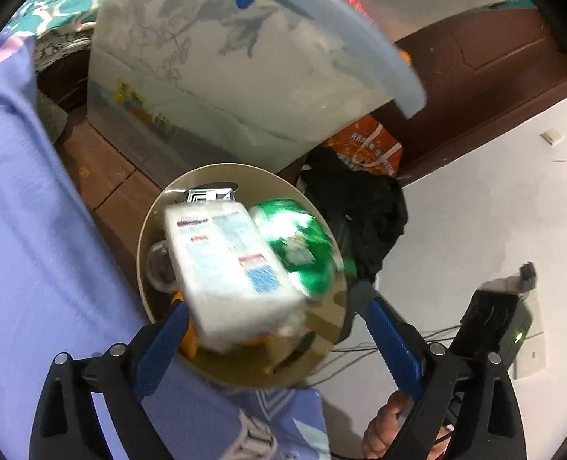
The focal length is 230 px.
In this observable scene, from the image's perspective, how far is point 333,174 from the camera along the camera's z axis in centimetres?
69.0

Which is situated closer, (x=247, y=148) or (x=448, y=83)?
(x=247, y=148)

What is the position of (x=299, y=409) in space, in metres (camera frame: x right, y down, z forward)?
(0.019, 0.201, 0.202)

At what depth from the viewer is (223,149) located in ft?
0.85

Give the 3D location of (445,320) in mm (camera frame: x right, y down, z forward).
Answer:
(436, 235, 471)

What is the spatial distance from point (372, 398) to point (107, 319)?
0.70 m

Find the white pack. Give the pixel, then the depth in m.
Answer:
(224, 266), 0.128 m

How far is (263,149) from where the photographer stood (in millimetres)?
253

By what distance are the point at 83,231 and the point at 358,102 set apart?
0.25 meters

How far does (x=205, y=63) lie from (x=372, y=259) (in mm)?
671

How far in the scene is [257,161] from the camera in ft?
0.88

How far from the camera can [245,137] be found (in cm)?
24.0

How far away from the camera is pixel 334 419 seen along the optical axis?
534 millimetres

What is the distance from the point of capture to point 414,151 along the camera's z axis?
0.85m

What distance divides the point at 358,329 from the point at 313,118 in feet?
2.34

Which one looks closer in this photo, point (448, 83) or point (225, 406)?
point (225, 406)

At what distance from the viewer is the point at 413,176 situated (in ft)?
2.92

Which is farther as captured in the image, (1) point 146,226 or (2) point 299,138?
(2) point 299,138
